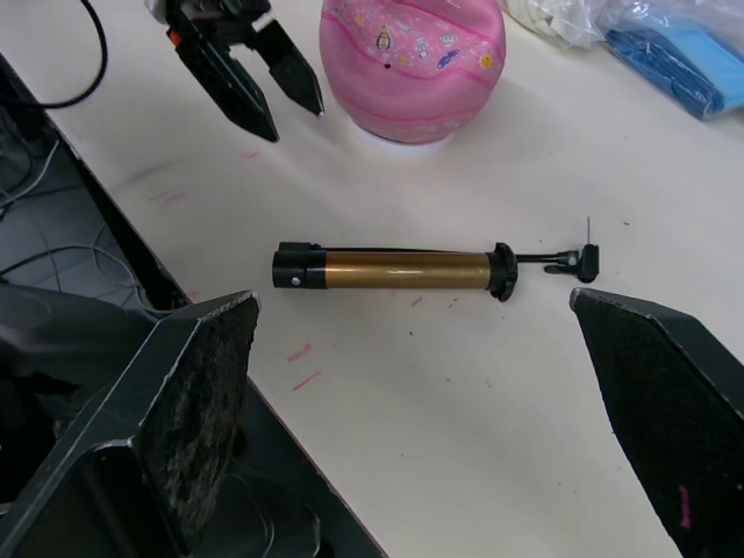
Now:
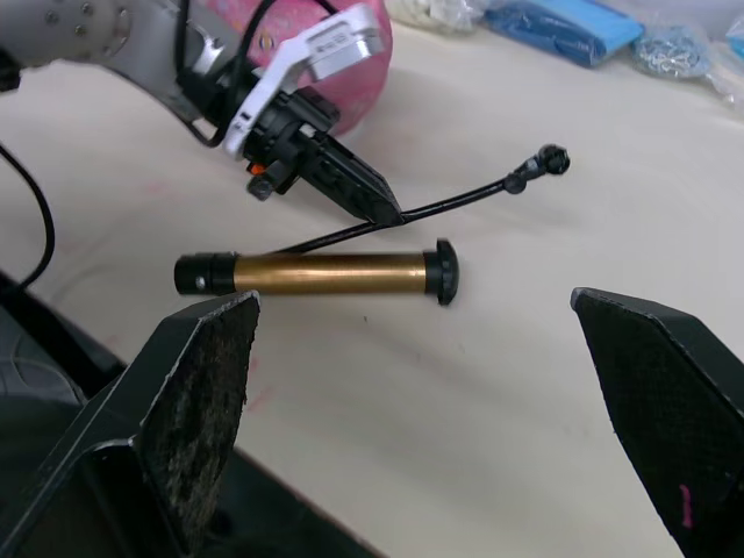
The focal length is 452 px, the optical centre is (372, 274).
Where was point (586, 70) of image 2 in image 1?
[697, 121]
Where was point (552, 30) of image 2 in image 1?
[673, 71]
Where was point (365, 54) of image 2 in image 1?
moved
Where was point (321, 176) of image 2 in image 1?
moved
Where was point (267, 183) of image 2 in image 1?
moved
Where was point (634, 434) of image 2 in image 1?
on the gripper
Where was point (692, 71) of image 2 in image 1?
out of view
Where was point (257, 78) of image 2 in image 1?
moved
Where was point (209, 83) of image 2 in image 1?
moved
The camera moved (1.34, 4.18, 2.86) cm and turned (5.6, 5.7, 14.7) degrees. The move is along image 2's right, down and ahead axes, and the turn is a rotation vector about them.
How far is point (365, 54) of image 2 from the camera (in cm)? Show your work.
In image 1: it moved, so can't triangulate
Depth by eye ~ 24.0 cm
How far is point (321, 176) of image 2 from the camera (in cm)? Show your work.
In image 1: it moved, so can't triangulate
Depth by eye ~ 26.4 cm
